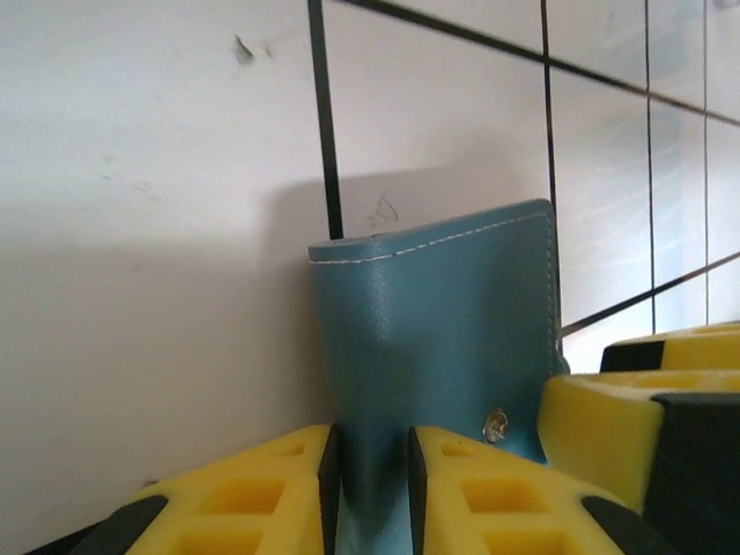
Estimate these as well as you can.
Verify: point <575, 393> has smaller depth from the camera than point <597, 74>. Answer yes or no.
yes
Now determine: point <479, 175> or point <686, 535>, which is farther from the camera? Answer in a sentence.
Of the two, point <479, 175> and point <686, 535>, the farther is point <479, 175>.
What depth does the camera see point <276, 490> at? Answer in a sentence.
From the lens, point <276, 490> is about 2.7 in away.
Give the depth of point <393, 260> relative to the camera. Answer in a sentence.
Seen from the camera, point <393, 260> lies at a depth of 3.4 in.
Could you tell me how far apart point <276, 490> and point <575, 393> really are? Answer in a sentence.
The straight-line distance between point <276, 490> and point <575, 393> is 2.5 in.
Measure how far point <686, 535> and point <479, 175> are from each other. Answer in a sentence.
In the real scene, point <686, 535> and point <479, 175> are separated by 4.0 in, point to point.
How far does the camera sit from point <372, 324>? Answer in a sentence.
From where the picture was taken, point <372, 324> is about 3.3 in away.
